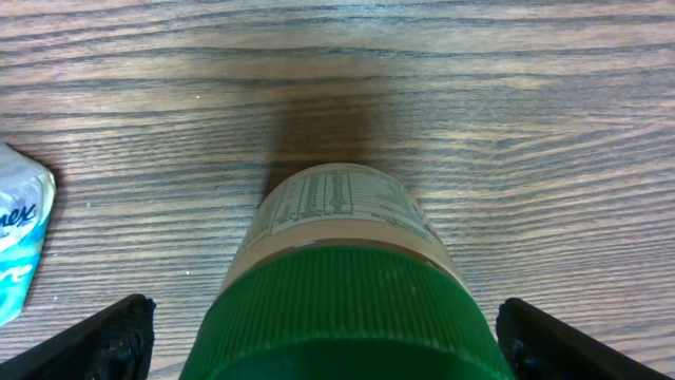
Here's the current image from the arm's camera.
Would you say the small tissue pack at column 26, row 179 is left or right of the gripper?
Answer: I'm going with left.
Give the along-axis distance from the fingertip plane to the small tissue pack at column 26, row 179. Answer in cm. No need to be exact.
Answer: I'd say 3 centimeters.
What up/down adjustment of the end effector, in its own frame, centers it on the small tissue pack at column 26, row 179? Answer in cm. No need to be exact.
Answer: Shift 3 centimeters up.
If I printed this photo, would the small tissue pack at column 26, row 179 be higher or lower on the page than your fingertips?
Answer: In the photo, the small tissue pack at column 26, row 179 appears higher than the fingertips.
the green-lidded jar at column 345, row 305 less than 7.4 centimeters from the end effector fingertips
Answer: Yes
